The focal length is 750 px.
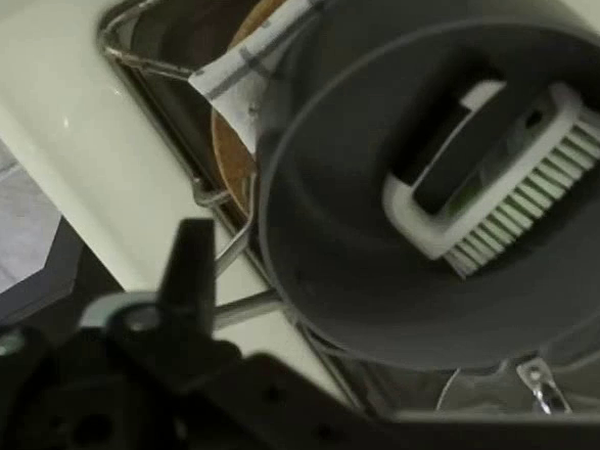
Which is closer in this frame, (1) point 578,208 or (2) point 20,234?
(1) point 578,208

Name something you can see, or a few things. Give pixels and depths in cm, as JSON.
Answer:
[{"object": "dark saucepan", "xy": [353, 266], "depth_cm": 37.9}, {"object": "brush", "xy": [503, 178], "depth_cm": 34.4}]

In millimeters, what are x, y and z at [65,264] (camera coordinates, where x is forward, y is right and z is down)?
(705, -221, 37)

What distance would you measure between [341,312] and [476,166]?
99 millimetres

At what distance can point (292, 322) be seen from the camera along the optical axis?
48.3cm

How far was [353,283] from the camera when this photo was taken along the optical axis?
0.37m

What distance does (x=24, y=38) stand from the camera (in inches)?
14.79

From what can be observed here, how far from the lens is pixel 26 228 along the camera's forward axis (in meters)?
1.44

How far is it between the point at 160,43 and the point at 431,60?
143mm

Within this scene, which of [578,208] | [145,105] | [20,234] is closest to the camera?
[578,208]

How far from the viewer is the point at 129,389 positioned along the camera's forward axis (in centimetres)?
11.0

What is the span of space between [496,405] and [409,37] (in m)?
0.37

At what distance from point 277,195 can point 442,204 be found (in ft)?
0.29

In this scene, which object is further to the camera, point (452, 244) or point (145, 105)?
point (145, 105)

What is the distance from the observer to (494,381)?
0.54 meters

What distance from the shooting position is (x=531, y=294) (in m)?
0.36

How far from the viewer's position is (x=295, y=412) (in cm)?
8.9

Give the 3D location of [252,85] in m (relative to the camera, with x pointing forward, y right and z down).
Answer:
(0.338, -0.022, -0.064)
